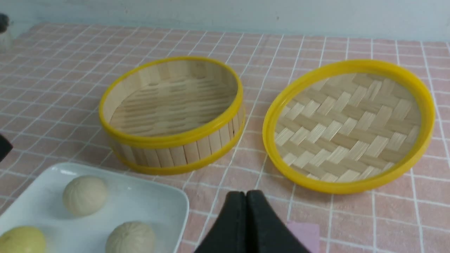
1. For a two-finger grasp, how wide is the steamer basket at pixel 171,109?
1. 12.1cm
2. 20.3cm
2
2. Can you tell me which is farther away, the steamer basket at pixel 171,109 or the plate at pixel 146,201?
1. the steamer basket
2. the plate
1
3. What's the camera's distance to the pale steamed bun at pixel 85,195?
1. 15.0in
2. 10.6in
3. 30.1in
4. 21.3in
1
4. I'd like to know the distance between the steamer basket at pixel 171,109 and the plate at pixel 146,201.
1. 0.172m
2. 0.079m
1
